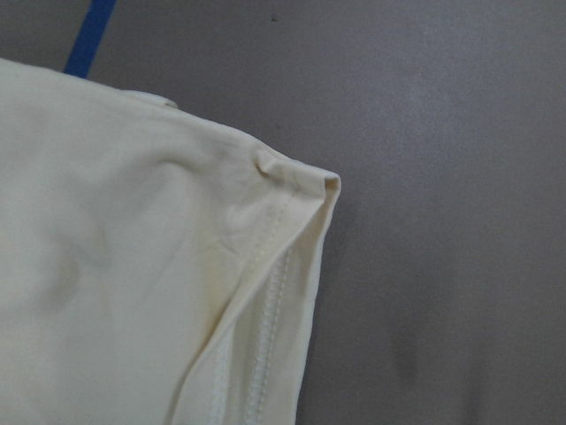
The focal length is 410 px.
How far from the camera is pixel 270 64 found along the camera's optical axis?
18.4 centimetres

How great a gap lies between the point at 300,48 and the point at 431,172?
8.2cm

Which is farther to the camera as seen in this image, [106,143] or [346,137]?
[346,137]

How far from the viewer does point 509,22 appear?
198 mm

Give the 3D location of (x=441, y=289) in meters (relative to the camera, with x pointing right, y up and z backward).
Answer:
(0.068, -0.034, -0.177)

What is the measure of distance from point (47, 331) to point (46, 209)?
1.77 inches

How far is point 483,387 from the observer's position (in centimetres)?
17.3

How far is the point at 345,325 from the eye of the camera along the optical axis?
172 mm

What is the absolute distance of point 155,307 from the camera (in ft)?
0.509

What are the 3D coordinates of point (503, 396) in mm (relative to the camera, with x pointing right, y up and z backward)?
(94, -79, -174)

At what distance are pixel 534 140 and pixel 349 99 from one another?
8.9 cm

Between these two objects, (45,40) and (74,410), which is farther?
(45,40)

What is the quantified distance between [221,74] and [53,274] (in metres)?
0.106

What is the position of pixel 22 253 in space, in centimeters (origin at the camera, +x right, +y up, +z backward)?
(-9.5, -1.5, -14.7)

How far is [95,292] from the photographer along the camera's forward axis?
15.4cm

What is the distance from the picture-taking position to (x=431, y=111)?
18.8 cm

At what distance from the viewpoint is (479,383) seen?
0.569 feet

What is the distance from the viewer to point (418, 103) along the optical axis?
188mm

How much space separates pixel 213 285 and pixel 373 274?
0.222 ft

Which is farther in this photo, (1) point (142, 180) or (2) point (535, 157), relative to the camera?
(2) point (535, 157)

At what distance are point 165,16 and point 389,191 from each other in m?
0.126
